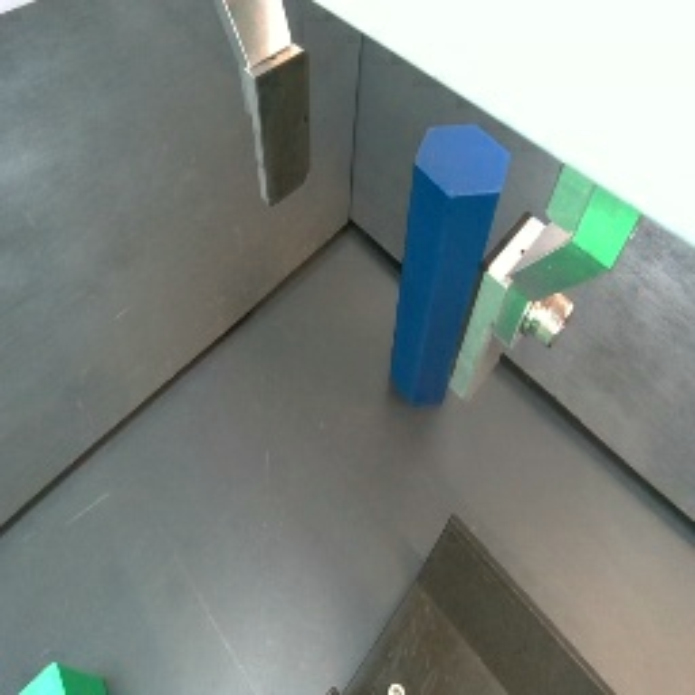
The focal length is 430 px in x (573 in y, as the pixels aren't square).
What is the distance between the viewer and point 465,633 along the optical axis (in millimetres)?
248

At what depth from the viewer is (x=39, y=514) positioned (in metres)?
0.290

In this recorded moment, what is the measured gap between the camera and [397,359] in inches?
12.45

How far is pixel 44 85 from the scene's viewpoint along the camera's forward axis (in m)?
0.282

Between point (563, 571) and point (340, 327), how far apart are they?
209 millimetres

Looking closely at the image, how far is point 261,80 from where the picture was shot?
0.392 ft

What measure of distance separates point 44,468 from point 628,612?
0.387 meters

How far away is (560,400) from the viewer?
313 millimetres

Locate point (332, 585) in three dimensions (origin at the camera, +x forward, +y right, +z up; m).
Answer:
(0.269, -0.004, -0.112)

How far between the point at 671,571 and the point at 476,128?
0.803 ft

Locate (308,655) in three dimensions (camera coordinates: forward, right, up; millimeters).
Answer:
(251, -19, -136)

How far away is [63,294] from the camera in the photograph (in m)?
0.292

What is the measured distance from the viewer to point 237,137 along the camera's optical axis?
350 millimetres

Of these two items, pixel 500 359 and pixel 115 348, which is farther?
pixel 500 359

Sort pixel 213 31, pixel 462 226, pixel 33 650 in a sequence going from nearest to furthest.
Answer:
pixel 462 226, pixel 33 650, pixel 213 31

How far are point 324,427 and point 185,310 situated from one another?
129 millimetres

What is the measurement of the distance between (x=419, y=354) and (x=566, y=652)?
0.149 metres

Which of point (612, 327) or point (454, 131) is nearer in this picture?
point (454, 131)

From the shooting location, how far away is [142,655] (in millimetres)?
251

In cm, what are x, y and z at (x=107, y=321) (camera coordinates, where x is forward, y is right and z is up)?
(30.6, -16.8, 1.6)

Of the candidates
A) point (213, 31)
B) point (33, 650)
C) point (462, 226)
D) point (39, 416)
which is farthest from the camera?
point (213, 31)

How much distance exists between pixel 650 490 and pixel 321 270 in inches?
11.23
